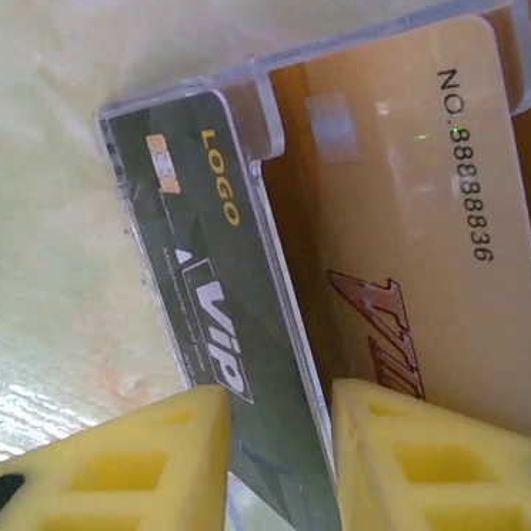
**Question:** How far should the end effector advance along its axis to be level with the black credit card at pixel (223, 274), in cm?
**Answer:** Looks like 1.2 cm.

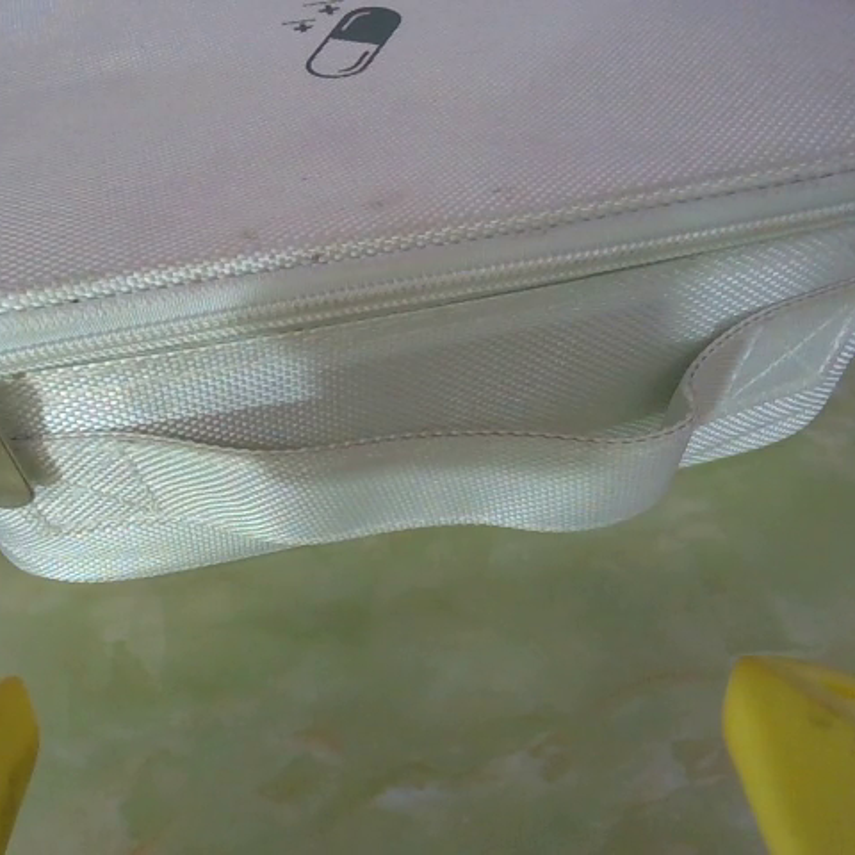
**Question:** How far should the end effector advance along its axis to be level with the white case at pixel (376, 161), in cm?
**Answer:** Looks like 7.5 cm.

